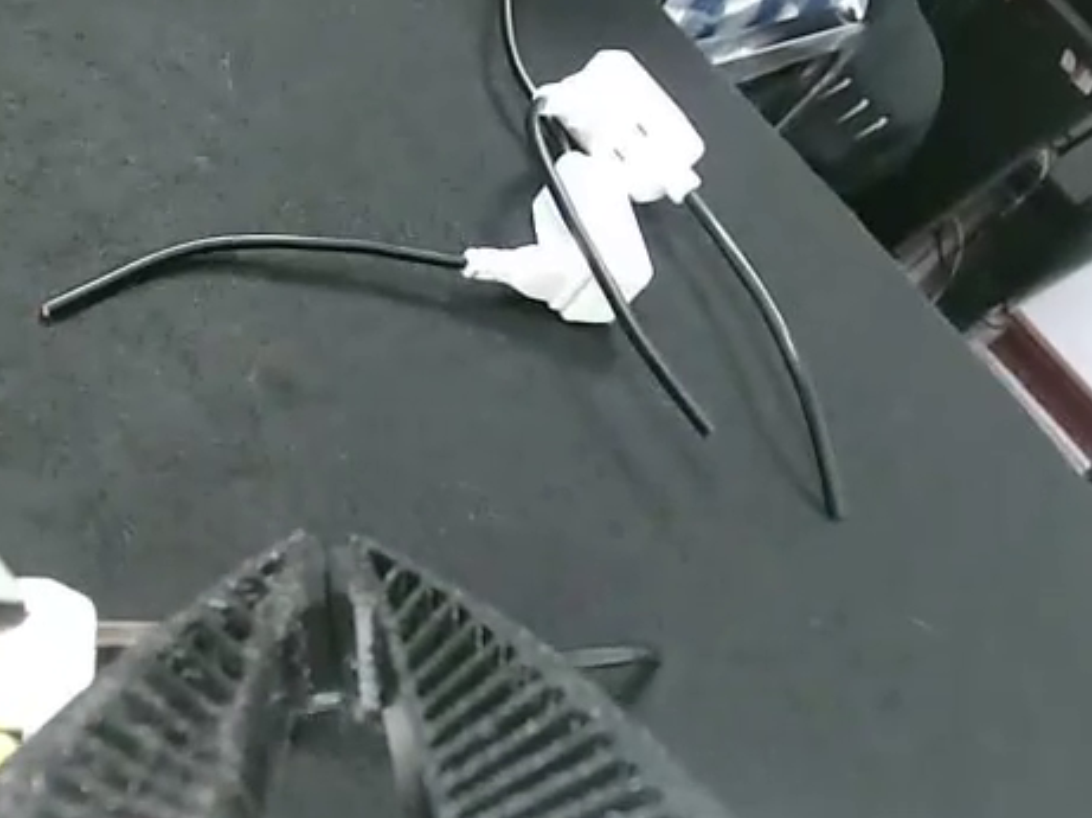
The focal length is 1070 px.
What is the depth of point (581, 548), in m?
0.31
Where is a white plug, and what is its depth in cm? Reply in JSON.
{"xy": [619, 114], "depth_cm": 36.2}
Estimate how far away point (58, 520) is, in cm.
25.6
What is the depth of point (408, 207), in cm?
34.1
